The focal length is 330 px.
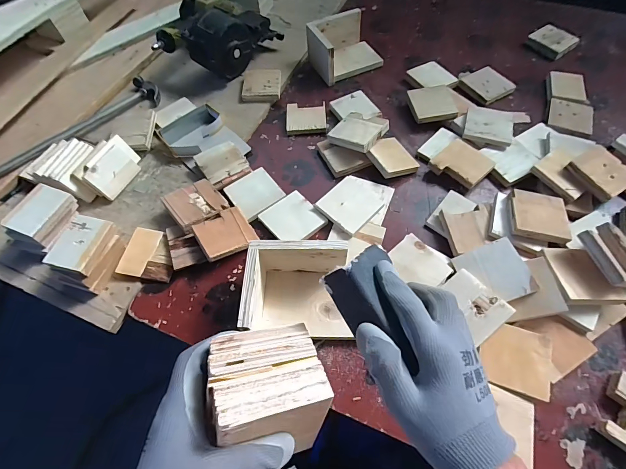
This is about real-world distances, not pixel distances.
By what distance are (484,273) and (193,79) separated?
76.1 centimetres

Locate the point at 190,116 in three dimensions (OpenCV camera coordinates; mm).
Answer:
(-265, -256, 712)

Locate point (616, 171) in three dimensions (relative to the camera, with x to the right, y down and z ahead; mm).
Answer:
(525, -110, 568)

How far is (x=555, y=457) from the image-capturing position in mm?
416

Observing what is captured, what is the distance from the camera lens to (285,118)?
721mm

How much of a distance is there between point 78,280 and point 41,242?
10.2 centimetres

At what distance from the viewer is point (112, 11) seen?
86.1 cm

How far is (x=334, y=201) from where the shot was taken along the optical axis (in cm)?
59.1

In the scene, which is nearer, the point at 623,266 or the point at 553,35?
the point at 623,266

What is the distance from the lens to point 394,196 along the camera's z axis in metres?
0.616

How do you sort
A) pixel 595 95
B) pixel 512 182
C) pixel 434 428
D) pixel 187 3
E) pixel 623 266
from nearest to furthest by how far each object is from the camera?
pixel 434 428
pixel 623 266
pixel 512 182
pixel 595 95
pixel 187 3

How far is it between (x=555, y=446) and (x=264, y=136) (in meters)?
0.699

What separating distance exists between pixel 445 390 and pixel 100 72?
942 mm

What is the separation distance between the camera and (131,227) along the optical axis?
601mm

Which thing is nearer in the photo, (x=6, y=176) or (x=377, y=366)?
(x=377, y=366)

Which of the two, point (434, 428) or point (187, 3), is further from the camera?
point (187, 3)

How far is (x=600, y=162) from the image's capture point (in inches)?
22.68

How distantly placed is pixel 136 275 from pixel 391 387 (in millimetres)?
457

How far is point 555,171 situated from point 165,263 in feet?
2.306

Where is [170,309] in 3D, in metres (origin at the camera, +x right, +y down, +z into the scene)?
(-0.226, 0.119, 0.521)

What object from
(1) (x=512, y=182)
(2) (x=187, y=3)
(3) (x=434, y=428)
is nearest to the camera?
(3) (x=434, y=428)

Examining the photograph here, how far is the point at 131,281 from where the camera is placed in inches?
21.44

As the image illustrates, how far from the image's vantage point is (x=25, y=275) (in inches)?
21.88
